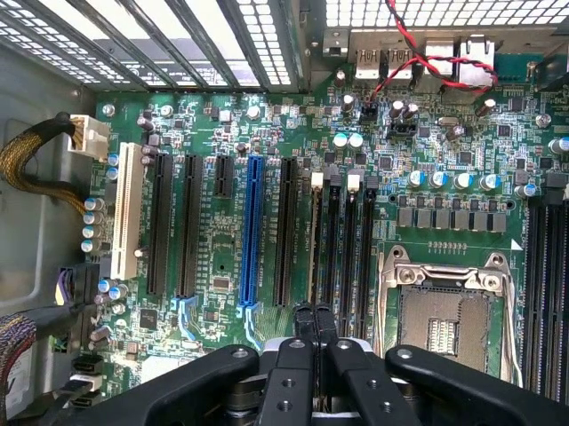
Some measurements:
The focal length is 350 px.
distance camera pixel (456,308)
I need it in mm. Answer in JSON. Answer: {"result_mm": 201}
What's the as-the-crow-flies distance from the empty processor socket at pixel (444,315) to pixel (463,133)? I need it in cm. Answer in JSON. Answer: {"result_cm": 10.5}
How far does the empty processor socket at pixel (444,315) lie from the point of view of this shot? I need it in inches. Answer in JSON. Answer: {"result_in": 7.9}
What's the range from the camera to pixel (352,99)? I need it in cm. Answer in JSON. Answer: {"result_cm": 20.3}
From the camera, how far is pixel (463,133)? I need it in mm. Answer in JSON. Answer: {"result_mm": 197}
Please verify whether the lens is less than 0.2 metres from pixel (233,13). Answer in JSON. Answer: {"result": true}
